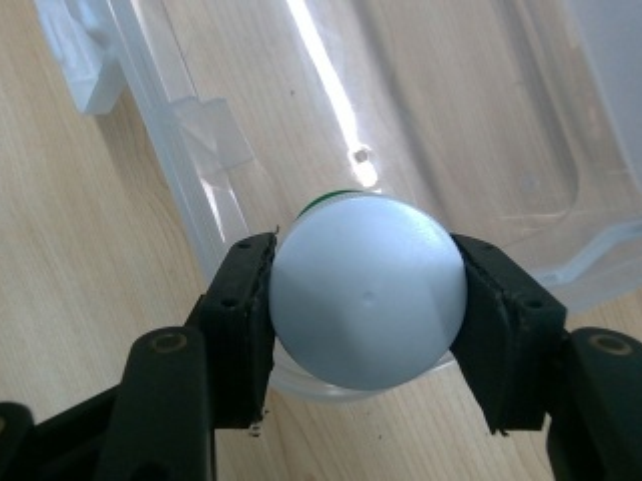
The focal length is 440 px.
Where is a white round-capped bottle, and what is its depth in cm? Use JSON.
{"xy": [366, 291], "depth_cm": 8.5}
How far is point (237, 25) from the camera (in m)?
0.223
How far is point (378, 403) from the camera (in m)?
0.228
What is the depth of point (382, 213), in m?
0.086
